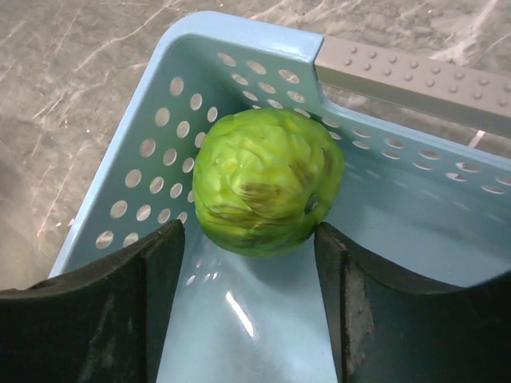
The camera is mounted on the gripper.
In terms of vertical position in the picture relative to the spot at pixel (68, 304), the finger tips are further up.
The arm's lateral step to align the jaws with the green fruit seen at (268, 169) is 6 mm right.
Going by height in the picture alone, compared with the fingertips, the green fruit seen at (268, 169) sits higher.
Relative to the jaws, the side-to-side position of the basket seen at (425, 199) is 87 mm right.
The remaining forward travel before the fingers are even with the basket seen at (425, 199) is 16 mm.
